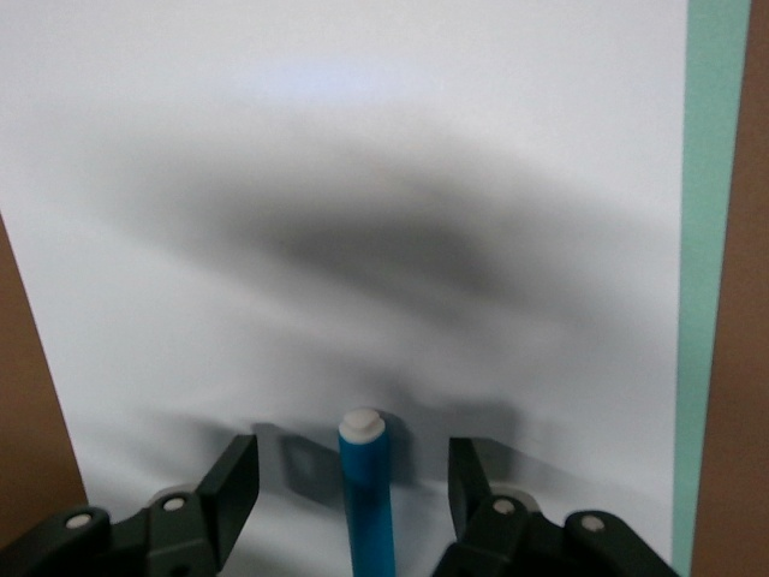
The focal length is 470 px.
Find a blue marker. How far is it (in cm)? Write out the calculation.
Location: (367, 506)
Edges: (345, 495), (389, 491)
Apparent size = √((389 - 345)² + (495 - 491)²) = 44 px
Actual size ≈ 1.5 cm
Depth = focal length · actual size / apparent size = 470 · 1.5 / 44 = 16.0 cm
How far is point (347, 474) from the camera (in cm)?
15.3
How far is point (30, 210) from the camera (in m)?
0.15
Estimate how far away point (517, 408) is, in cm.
15.5
